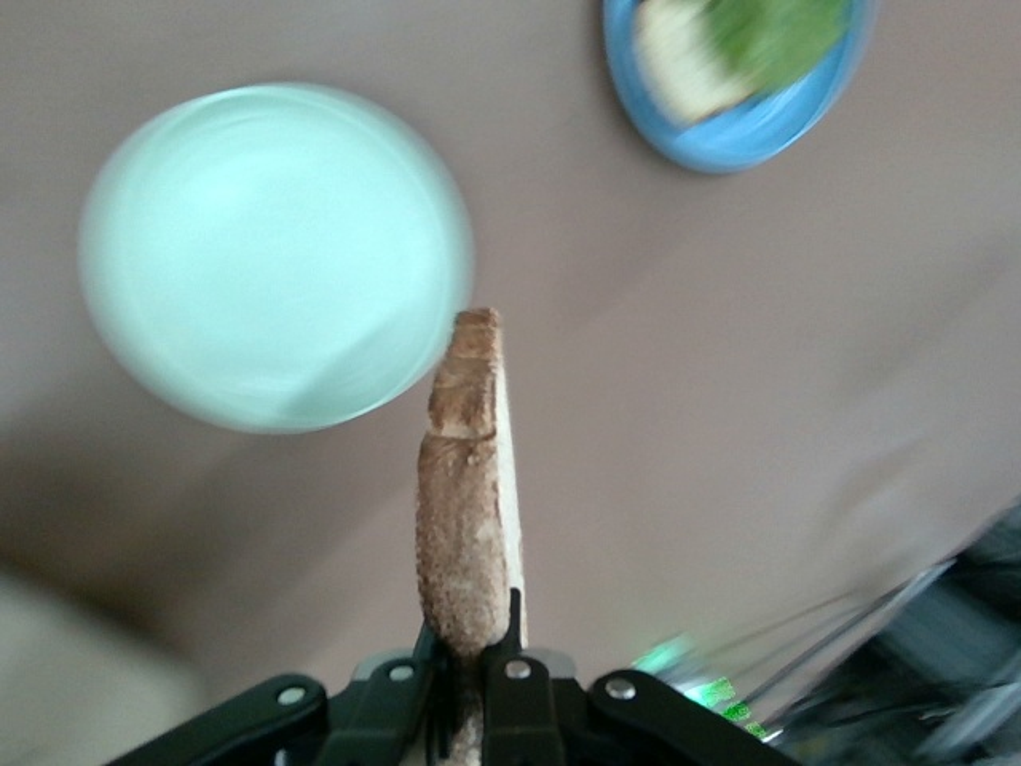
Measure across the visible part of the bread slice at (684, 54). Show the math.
Actual size ~ 5.4 cm
Opposite edges: (641, 77), (711, 41)
Size in pixels = sqrt((711 - 641)**2 + (77 - 41)**2) = 79 px
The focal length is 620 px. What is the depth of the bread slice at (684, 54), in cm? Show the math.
Distance = focal length * actual size / size in pixels = 620 * 5.4 / 79 = 42.4 cm
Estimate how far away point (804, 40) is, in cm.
41.5
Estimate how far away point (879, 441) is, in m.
0.640
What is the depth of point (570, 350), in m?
0.473
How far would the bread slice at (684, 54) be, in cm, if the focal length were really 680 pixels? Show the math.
Distance = focal length * actual size / size in pixels = 680 * 5.4 / 79 = 46.5 cm
